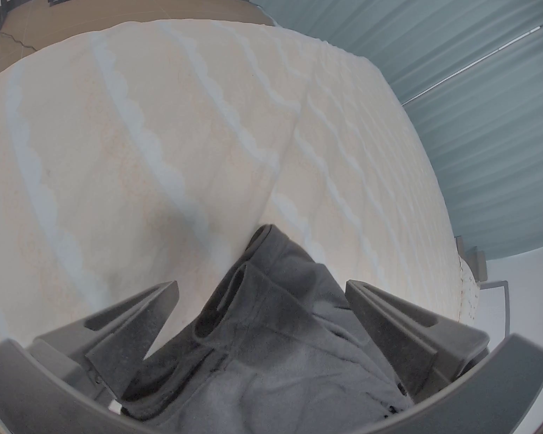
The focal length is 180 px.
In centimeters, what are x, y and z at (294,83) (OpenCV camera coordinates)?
(3.4, -18.2, 21.0)

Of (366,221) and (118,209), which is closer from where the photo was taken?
(118,209)

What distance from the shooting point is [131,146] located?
0.094 m

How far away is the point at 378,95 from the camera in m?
0.505

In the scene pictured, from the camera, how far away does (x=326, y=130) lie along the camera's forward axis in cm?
23.0

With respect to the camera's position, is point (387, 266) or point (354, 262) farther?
point (387, 266)

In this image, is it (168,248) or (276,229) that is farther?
(276,229)

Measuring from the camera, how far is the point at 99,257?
0.076 metres

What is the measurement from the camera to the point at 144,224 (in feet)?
0.311

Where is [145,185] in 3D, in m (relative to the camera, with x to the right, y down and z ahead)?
(-0.079, -0.018, 0.098)

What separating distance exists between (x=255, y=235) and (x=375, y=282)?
0.628ft

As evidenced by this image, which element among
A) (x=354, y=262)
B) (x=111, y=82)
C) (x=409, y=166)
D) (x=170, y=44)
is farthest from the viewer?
(x=409, y=166)

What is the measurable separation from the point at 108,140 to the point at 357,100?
0.461m

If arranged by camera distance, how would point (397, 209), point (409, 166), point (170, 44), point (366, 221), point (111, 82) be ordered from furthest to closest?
point (409, 166)
point (397, 209)
point (366, 221)
point (170, 44)
point (111, 82)

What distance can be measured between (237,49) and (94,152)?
7.53 inches

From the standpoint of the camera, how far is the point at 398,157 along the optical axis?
411 millimetres

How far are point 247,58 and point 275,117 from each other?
88 mm

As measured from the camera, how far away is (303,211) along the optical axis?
172 millimetres

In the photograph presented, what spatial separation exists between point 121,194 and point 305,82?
10.69 inches

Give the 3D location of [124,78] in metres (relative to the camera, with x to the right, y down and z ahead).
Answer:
(-0.112, -0.103, 0.088)

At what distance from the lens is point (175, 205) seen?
10.8cm

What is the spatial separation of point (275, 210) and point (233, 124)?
0.275 ft

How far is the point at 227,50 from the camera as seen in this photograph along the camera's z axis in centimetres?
15.1
